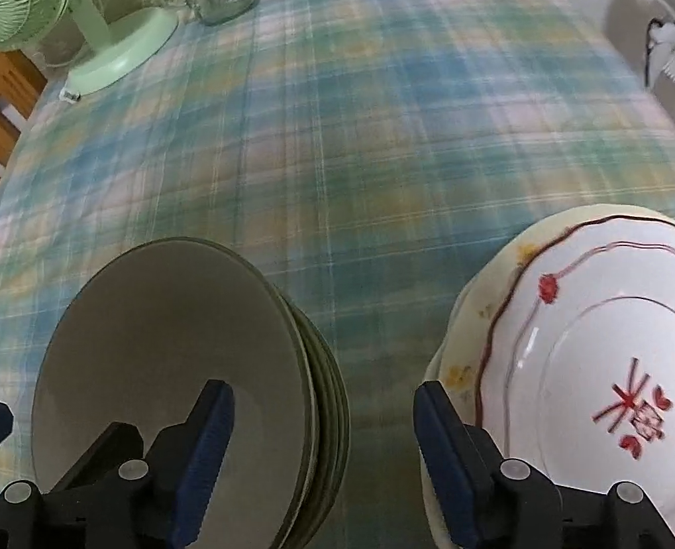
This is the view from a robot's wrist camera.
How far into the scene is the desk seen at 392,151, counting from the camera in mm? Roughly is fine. 268mm.
